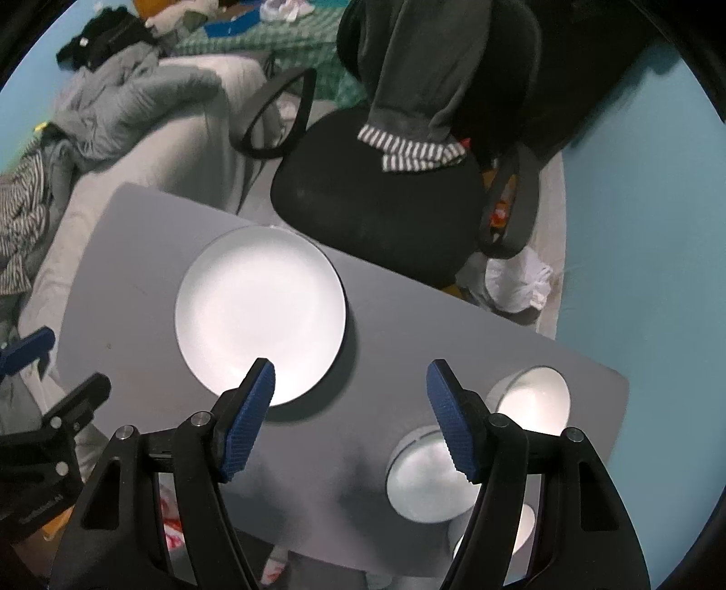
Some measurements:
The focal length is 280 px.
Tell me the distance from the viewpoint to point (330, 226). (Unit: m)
The z-distance from the camera to point (330, 226) is 0.547 metres.
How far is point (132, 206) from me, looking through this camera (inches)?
From the viewpoint of this photo, point (132, 206) is 12.2 inches away.
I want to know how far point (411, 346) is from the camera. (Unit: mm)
The range from the camera to point (411, 346) is 285 millimetres.
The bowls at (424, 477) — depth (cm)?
Relative to the camera, the bowls at (424, 477) sits at a depth of 25.5 centimetres.
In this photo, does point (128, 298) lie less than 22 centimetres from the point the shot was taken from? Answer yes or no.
No
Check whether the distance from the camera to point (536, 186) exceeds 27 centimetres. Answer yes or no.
Yes
